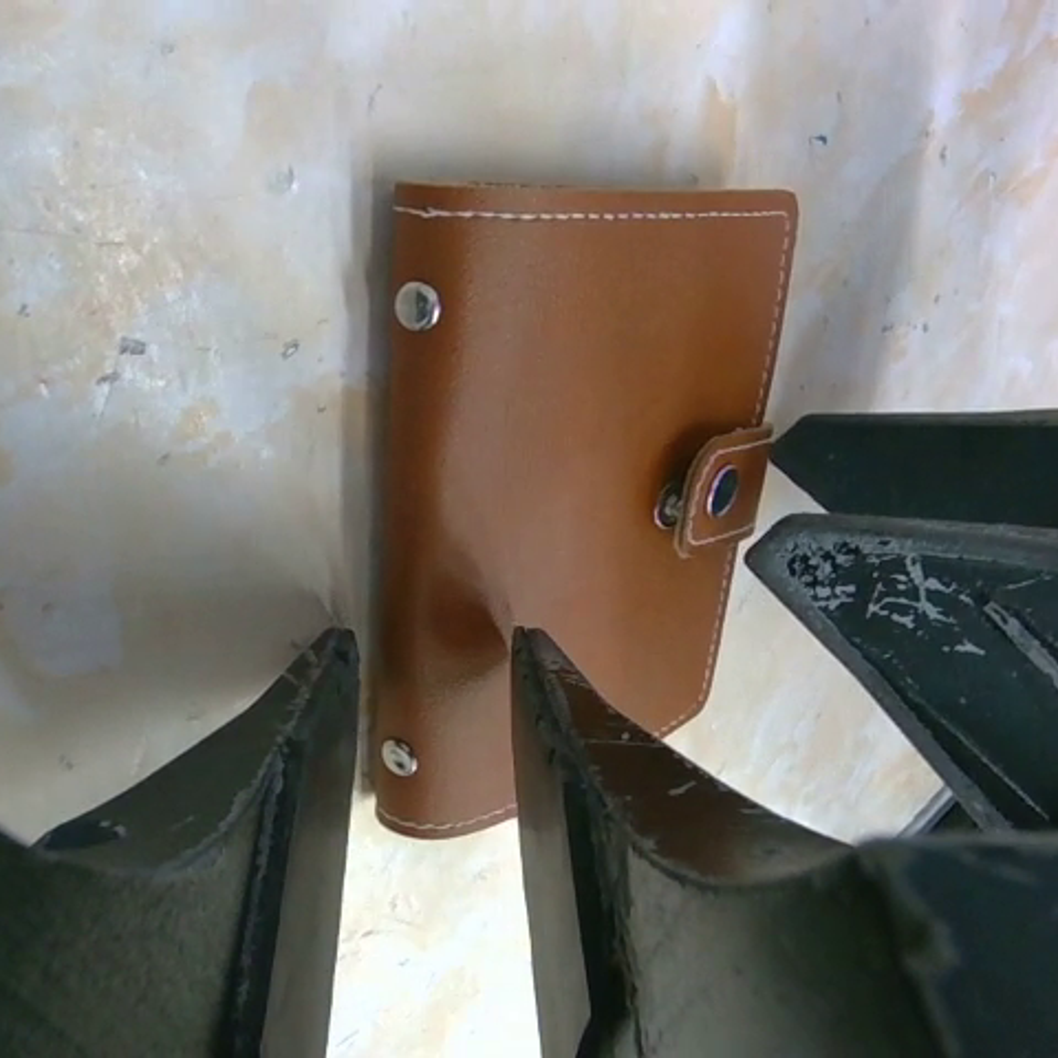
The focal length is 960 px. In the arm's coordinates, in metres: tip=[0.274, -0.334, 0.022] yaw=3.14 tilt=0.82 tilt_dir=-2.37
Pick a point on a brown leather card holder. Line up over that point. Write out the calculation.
Brown leather card holder: at (587, 325)
Spot straight below the gripper: (430, 652)
Offset right in the image ≈ 0.023 m
Offset up in the image ≈ 0.049 m
Image right, in the arm's axes = (cos(yaw), sin(yaw)) = (cos(3.14), sin(3.14)) = (-1.000, 0.002)
Image up, in the arm's axes = (-sin(yaw), cos(yaw)) = (-0.002, -1.000)
Move = offset right · image right + offset up · image up = 0.023 · (-1.000, 0.002) + 0.049 · (-0.002, -1.000) = (-0.023, -0.049) m
Target = tip + move = (0.274, -0.334) + (-0.023, -0.049) = (0.251, -0.383) m
Length of the move = √((-0.023)² + (-0.049)²) = 0.054 m
Lined up before moving (within 0.02 m)? 0.054 ≥ 0.02, so no
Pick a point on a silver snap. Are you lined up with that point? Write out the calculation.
Silver snap: at (417, 298)
Spot straight below the gripper: (430, 652)
Offset right in the image ≈ -0.004 m
Offset up in the image ≈ 0.054 m
Image right, in the arm's axes = (cos(yaw), sin(yaw)) = (cos(3.14), sin(3.14)) = (-1.000, 0.002)
Image up, in the arm's axes = (-sin(yaw), cos(yaw)) = (-0.002, -1.000)
Move = offset right · image right + offset up · image up = -0.004 · (-1.000, 0.002) + 0.054 · (-0.002, -1.000) = (0.004, -0.054) m
Target = tip + move = (0.274, -0.334) + (0.004, -0.054) = (0.278, -0.388) m
Length of the move = √(0.004² + (-0.054)²) = 0.054 m
Lined up (within 0.02 m)? 0.054 ≥ 0.02, so no
